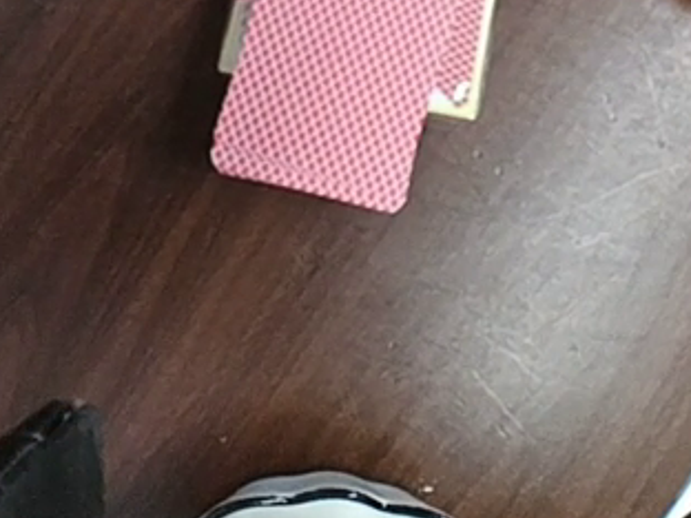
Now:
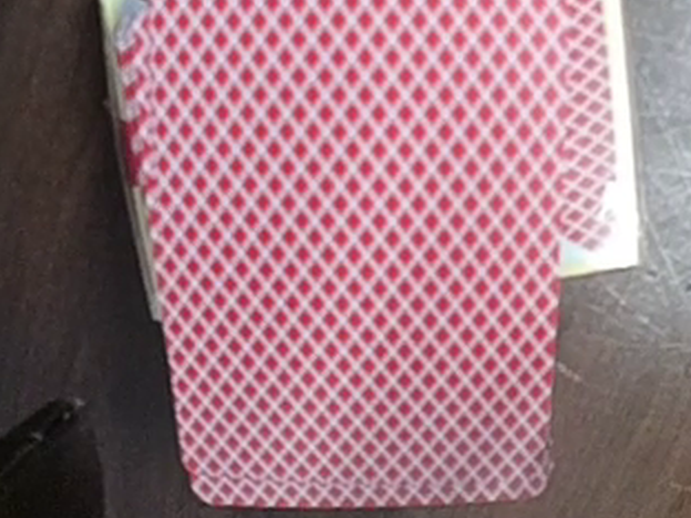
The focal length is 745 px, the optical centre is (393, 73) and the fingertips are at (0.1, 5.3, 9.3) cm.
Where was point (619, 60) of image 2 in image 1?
[487, 14]
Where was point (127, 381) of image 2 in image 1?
[164, 126]
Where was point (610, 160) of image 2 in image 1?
[471, 59]
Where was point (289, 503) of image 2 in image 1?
[260, 177]
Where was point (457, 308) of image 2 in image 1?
[378, 101]
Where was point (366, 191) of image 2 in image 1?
[355, 30]
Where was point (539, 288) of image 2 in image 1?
[418, 104]
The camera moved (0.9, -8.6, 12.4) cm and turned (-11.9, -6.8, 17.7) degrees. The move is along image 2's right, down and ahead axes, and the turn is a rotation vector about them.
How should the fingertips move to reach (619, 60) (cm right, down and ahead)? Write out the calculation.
In image 1: (487, 14)
Lens distortion: small
Corrected for the turn = (487, 14) rotated by (11.9, 6.8, -17.7) degrees = (535, -190)
Shift in y = -190 − 60 = -250 px
Pixels from centre = -190 − 73 = -263 px
Depth = (focal length × move down − pixels from centre × move ahead) ÷ shift = (745 × (-8.6) − (-263) × 12.4) ÷ (-250) = (-6407 − (-3261.2)) ÷ (-250) = -3145.8 ÷ (-250) = 12.6 cm
Right of the camera = (x − centre x) × depth ÷ focal length = (619 − 393) × 12.6 ÷ 745 = 3.8 cm
Down from the camera = (y − centre y) × depth ÷ focal length = (60 − 73) × 12.6 ÷ 745 = -0.2 cm
From the fingertips = (right, down, depth) − fingertips = (3.8, -0.2, 12.6) − (0.1, 5.3, 9.3) = (3.7, -5.5, 3.3) cm
Is that point where the fingertips would close? no
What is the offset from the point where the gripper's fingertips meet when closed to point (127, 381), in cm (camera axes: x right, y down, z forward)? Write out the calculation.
In image 1: (164, 126)
Lens distortion: too large to triangulate
Depth by eye ≈ 15.2 cm
Right of the camera ≈ -6.0 cm
Down from the camera ≈ 7.0 cm
From the fingertips = (right, down, depth) − fingertips = (-6.0, 7.0, 15.2) − (0.1, 5.3, 9.3) = (-6.1, 1.7, 5.9) cm
Is that point where the fingertips would close? no
